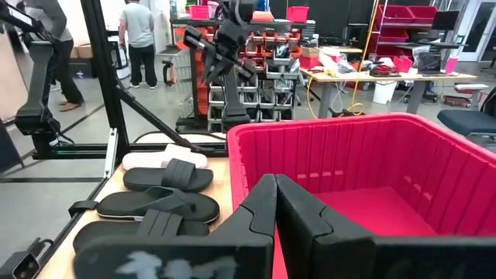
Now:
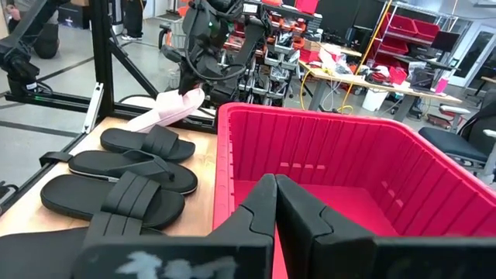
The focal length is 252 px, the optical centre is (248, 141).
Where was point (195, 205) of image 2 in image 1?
hidden
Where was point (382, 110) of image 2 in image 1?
[394, 100]
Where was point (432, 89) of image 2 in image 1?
[441, 70]
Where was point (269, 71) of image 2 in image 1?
[273, 84]
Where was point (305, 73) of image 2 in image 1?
[309, 79]
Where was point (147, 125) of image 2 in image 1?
[164, 160]
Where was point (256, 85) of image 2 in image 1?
[262, 100]
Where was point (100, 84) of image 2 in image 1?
[114, 130]
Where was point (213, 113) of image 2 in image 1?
[224, 137]
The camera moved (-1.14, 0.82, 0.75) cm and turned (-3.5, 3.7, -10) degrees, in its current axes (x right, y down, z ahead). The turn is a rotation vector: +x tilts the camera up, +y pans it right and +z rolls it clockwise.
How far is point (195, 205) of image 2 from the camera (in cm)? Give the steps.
Same point in image 1: hidden, so can't triangulate
Depth ≈ 54.0 cm
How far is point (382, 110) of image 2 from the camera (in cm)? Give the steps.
Same point in image 1: (394, 100)
Lens distortion: small
With the camera's turn undone = (394, 100) rotated by (3.5, -3.7, 10) degrees = (380, 110)
Parallax in x = 380 − 382 = -2 px, too small to triangulate
Depth ≈ 361.0 cm
